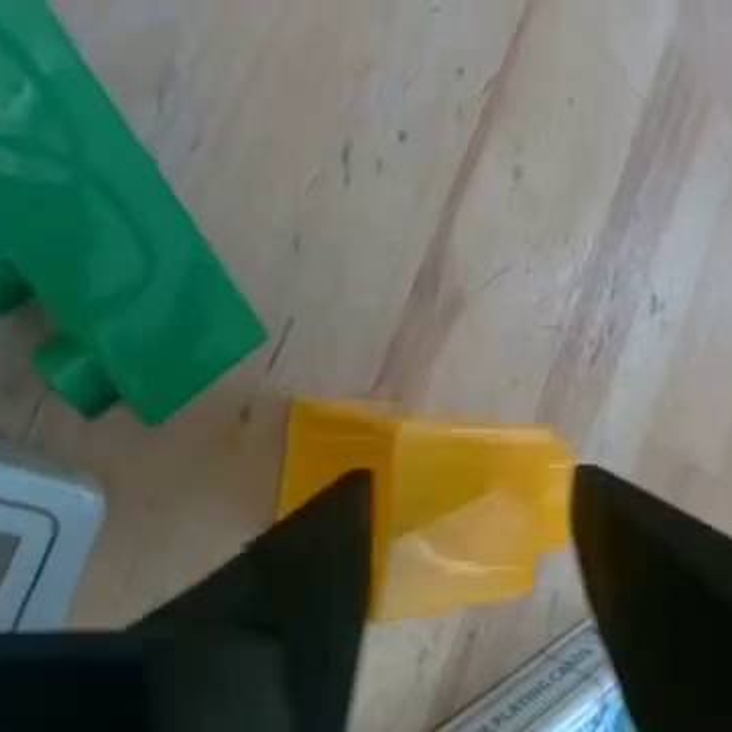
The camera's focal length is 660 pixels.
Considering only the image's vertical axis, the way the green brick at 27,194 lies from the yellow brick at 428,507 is up.
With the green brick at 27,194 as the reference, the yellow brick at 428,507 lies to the right in the picture.
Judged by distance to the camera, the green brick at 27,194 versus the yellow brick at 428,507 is closer.
